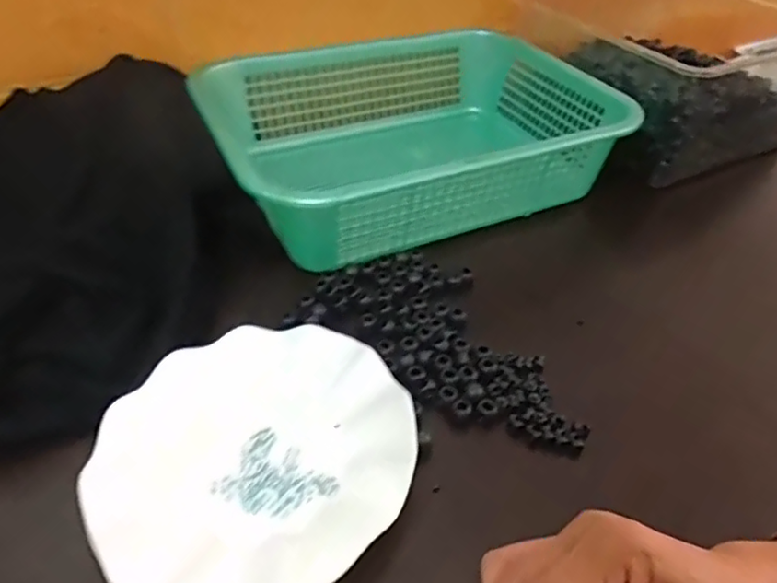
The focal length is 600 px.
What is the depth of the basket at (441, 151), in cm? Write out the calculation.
Edge pixels: (243, 188), (625, 94)
Real span: about 40.7 cm
Span in pixels = sqrt((625 - 243)^2 + (188 - 94)^2) = 393 px
Distance = focal length * real span / span in pixels = 600 * 40.7 / 393 = 62.1 cm
